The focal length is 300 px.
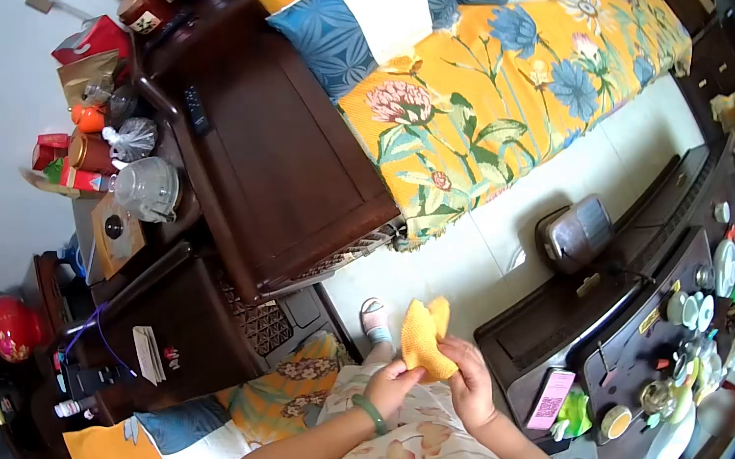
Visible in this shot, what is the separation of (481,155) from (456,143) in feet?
0.236

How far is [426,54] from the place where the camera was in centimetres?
74.5

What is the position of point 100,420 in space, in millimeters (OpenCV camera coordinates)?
(-780, 595, 491)

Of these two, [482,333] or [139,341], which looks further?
[482,333]

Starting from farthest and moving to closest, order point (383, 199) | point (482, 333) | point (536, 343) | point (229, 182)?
1. point (482, 333)
2. point (536, 343)
3. point (229, 182)
4. point (383, 199)

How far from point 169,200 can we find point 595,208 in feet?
4.229

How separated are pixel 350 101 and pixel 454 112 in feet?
0.928

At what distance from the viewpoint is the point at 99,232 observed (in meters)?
0.601

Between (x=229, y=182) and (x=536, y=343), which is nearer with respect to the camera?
(x=229, y=182)

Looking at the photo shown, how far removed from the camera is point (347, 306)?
3.687ft

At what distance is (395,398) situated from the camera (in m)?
0.367

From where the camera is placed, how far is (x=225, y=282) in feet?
1.957

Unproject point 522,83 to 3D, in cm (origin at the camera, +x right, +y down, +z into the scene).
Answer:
(45.3, -40.7, 70.2)

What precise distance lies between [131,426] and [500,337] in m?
1.195

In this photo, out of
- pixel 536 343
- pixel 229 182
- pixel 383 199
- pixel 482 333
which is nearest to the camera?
pixel 383 199

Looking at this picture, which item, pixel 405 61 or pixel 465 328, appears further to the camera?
pixel 465 328

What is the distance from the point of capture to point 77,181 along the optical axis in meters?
0.567

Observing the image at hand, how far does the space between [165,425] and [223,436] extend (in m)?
0.194

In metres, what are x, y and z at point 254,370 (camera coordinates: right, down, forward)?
(-0.226, 0.295, 0.543)

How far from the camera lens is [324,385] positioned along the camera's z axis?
2.467ft

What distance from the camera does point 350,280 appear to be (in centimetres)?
115.2

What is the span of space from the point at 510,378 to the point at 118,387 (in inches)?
42.27

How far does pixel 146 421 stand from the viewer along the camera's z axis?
578mm
